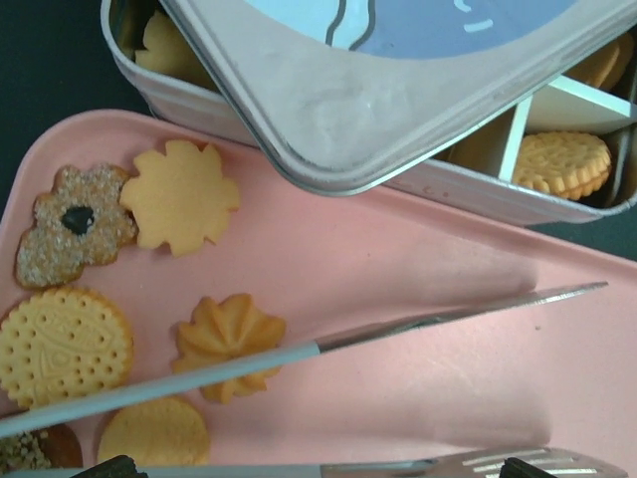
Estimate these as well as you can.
Compute the depth of the spot at (446, 293) in camera coordinates. A rough figure will do.
0.19 m
Is the separation between the gridded tin at (510, 199) and the camera under 0.37 m?
yes
Can the camera see the swirl cookie right now?
yes
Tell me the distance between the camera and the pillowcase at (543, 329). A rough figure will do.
pillowcase not found
